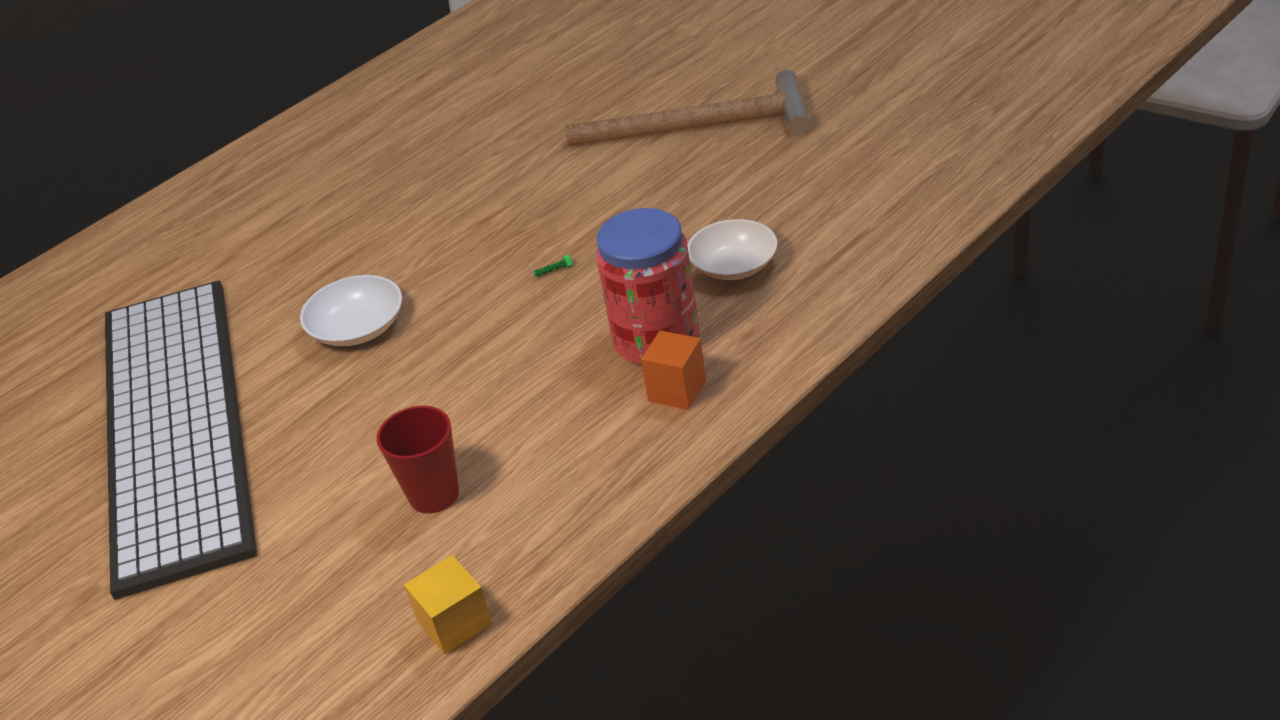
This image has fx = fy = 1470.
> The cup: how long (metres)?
0.1
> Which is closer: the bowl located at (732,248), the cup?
cup
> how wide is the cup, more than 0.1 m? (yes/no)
no
